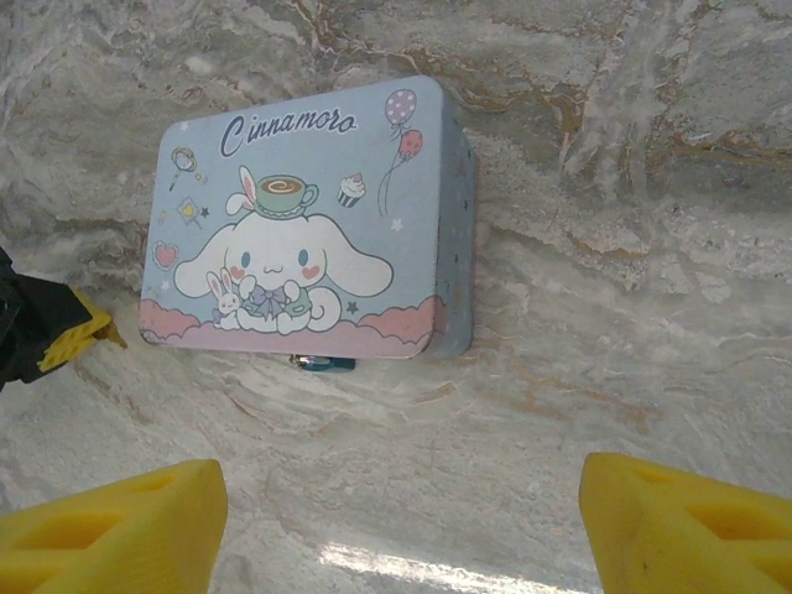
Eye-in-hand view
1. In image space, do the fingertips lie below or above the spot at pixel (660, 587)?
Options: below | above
above
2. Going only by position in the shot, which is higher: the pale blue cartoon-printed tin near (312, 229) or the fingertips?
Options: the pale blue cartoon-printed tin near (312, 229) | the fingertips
the pale blue cartoon-printed tin near (312, 229)
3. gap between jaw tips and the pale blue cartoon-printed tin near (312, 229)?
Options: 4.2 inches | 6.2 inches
6.2 inches
